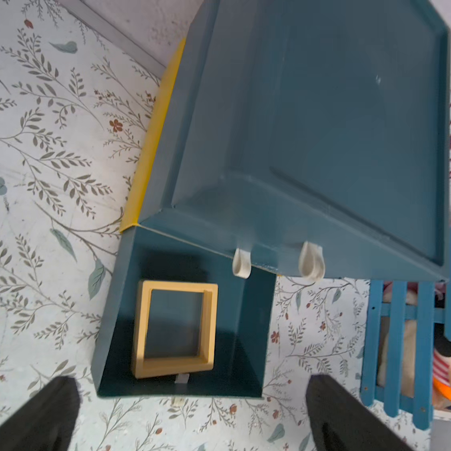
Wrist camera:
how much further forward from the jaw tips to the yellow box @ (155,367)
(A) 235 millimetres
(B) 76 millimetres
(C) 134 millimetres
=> (C)
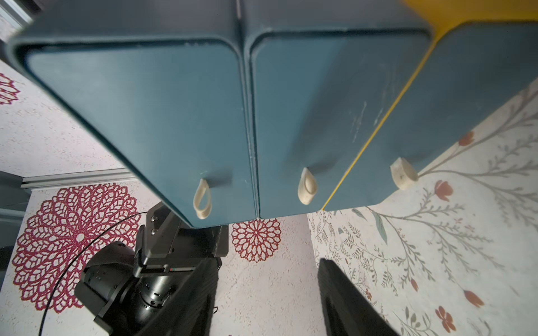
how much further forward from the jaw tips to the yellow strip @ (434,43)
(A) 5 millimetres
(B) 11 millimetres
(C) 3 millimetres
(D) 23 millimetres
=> (D)
